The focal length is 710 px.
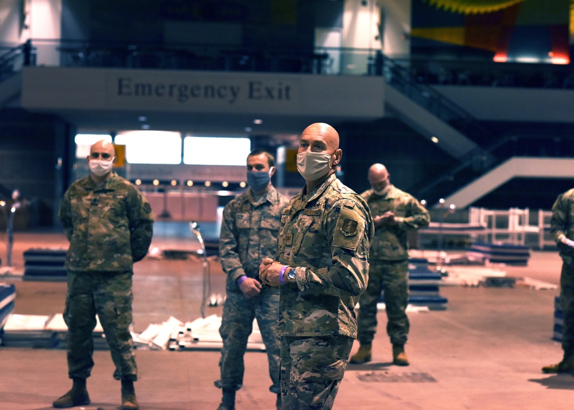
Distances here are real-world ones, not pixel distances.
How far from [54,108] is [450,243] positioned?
11904mm

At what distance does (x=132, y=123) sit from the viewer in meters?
25.5

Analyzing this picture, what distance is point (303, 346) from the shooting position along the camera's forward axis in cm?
337

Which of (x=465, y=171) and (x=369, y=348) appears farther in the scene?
(x=465, y=171)

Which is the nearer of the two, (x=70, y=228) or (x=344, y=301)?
(x=344, y=301)

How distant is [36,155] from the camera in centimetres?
2411

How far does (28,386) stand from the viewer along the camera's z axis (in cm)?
571

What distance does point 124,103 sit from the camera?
20281 mm

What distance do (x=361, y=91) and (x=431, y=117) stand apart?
2.64 meters

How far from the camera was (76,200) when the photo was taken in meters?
5.20

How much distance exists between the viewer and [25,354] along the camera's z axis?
6.84m

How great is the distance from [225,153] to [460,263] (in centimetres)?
2036

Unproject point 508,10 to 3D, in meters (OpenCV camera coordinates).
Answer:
(8.04, -7.08, 25.88)

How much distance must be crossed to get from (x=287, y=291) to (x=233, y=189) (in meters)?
29.2

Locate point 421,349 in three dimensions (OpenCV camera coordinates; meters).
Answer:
(1.42, 1.53, 7.54)

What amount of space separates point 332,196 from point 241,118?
64.3ft

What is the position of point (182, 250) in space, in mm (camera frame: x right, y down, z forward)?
(-2342, 1013, 16016)

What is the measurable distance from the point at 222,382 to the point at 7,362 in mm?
2600

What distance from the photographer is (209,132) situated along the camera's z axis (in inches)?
1160

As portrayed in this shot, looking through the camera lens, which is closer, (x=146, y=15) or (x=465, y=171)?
(x=465, y=171)

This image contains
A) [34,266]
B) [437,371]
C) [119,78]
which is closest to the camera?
[437,371]

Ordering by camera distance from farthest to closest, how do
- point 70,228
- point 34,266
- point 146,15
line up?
point 146,15 > point 34,266 > point 70,228

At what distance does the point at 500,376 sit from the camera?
6.47m
